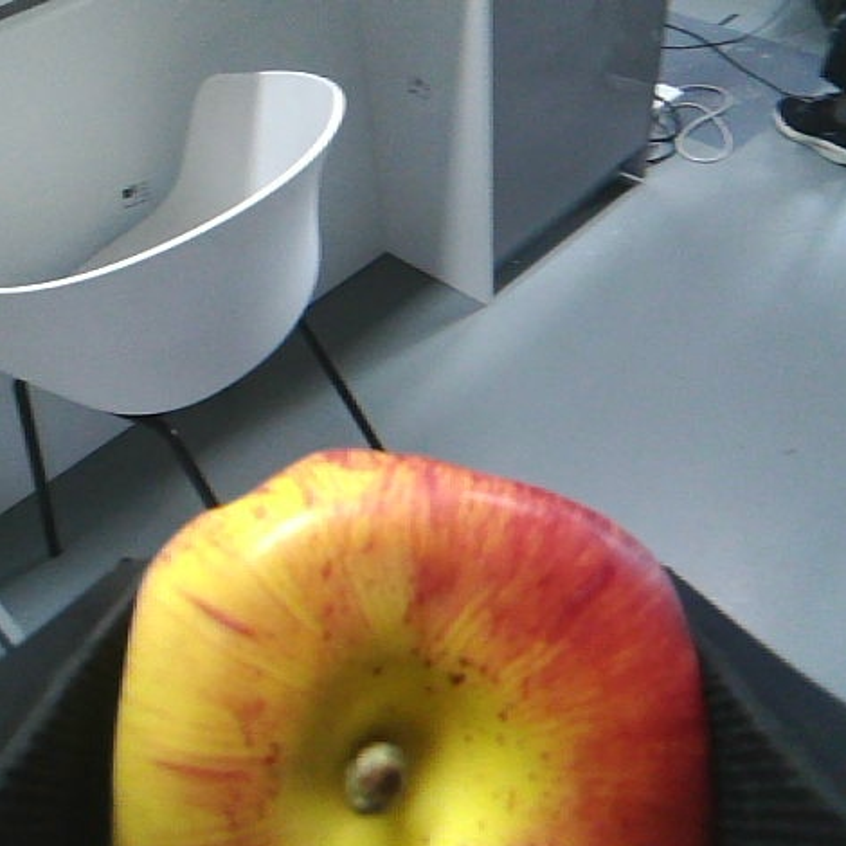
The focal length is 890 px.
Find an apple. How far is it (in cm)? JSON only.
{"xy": [398, 657], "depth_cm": 9.0}
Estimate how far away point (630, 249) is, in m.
2.06
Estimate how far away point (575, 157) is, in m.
1.98
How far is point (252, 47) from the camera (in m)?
1.52
